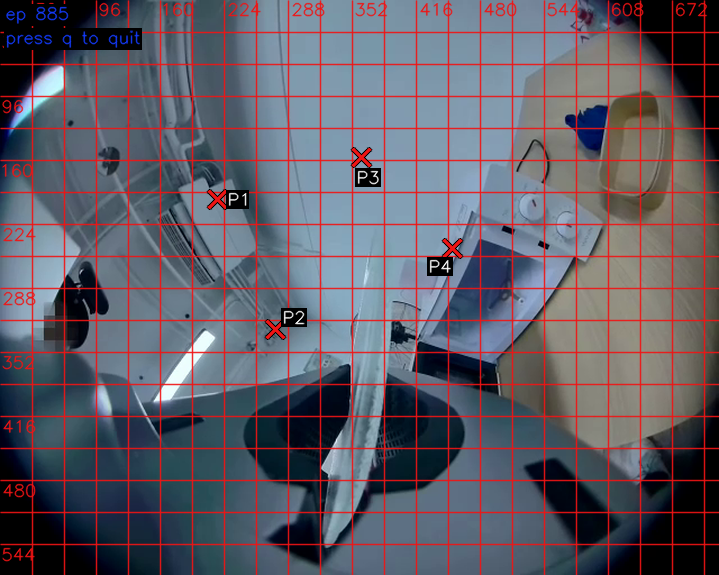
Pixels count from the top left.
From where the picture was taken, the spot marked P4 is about 13.7 inches away.
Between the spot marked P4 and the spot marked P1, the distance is 73.2 inches.
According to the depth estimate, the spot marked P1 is 46.9 inches from the camera.
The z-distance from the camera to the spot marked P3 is 36.1 inches.
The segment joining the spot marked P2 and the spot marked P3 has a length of 122.3 inches.
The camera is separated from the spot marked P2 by 118.1 inches.
